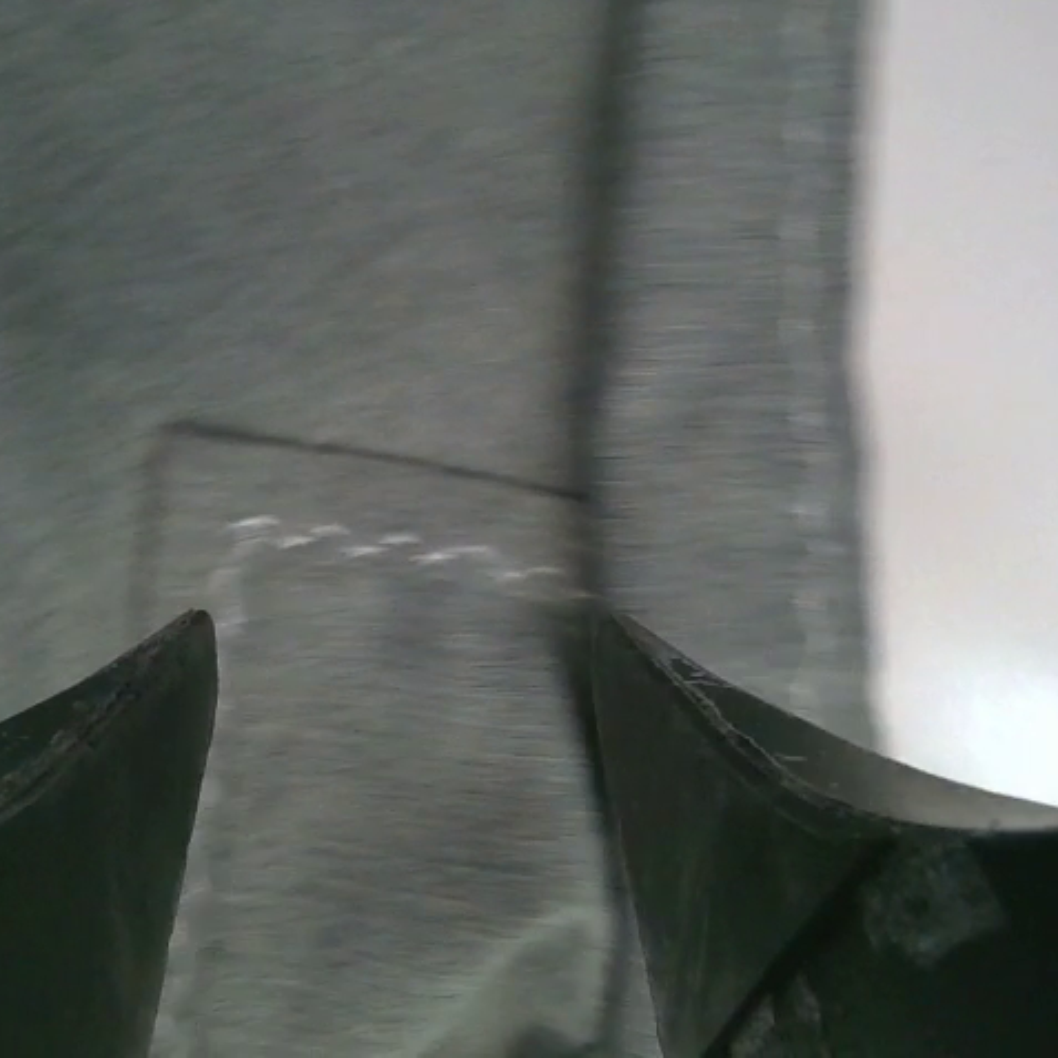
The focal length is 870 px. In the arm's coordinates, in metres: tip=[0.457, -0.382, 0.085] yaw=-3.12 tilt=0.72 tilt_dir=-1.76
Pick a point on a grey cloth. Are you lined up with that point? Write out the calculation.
Grey cloth: at (65, 225)
Going straight down, the gripper lands at: (358, 560)
Offset right in the image ≈ -0.061 m
Offset up in the image ≈ 0.076 m
Image right, in the arm's axes = (cos(yaw), sin(yaw)) = (cos(-3.12), sin(-3.12)) = (-1.000, -0.022)
Image up, in the arm's axes = (-sin(yaw), cos(yaw)) = (0.022, -1.000)
Move = offset right × image right + offset up × image up = -0.061 × (-1.000, -0.022) + 0.076 × (0.022, -1.000) = (0.063, -0.075) m
Goal = tip + move = (0.457, -0.382) + (0.063, -0.075) = (0.520, -0.457) m
Distance to move = √(0.063² + (-0.075)²) = 0.098 m
Lined up (within 0.02 m)? 0.098 ≥ 0.02, so no
